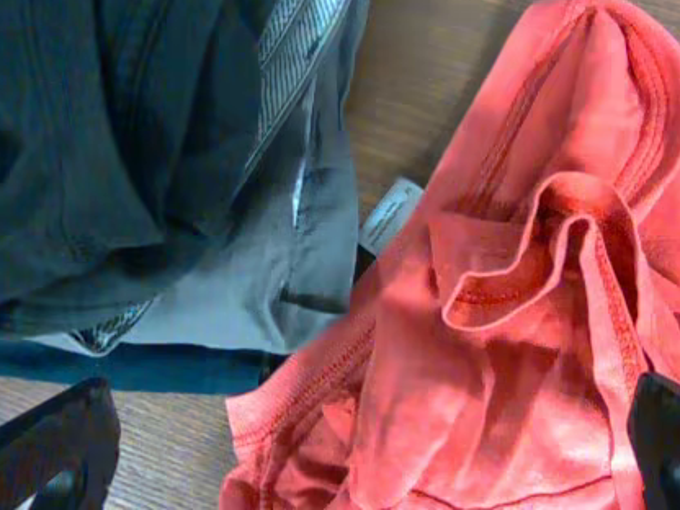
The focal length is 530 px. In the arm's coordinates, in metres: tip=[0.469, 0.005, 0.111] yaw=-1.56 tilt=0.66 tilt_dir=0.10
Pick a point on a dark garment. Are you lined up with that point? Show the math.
Dark garment: pixel (54, 128)
Where the gripper would land if it went straight down: (388, 371)
Gap right in the image ≈ -0.098 m
Gap up in the image ≈ 0.070 m
Image right, in the arm's axes = (cos(yaw), sin(yaw)) = (cos(-1.56), sin(-1.56)) = (0.011, -1.000)
Image up, in the arm's axes = (-sin(yaw), cos(yaw)) = (1.000, 0.011)
Move = gap right × image right + gap up × image up = -0.098 × (0.011, -1.000) + 0.070 × (1.000, 0.011) = (0.069, 0.099) m
New position = tip + move = (0.469, 0.005) + (0.069, 0.099) = (0.538, 0.104) m
Length of the move = √(0.069² + 0.099²) = 0.121 m
Lined up (within 0.02 m)? 0.121 ≥ 0.02, so no
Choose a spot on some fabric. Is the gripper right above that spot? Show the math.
Fabric: pixel (635, 239)
Where the gripper would land if it went straight down: (388, 371)
Gap right in the image ≈ 0.076 m
Gap up in the image ≈ 0.040 m
Image right, in the arm's axes = (cos(yaw), sin(yaw)) = (cos(-1.56), sin(-1.56)) = (0.011, -1.000)
Image up, in the arm's axes = (-sin(yaw), cos(yaw)) = (1.000, 0.011)
Move = gap right × image right + gap up × image up = 0.076 × (0.011, -1.000) + 0.040 × (1.000, 0.011) = (0.041, -0.076) m
New position = tip + move = (0.469, 0.005) + (0.041, -0.076) = (0.510, -0.071) m
Length of the move = √(0.041² + (-0.076)²) = 0.086 m
Lined up (within 0.02 m)? 0.086 ≥ 0.02, so no
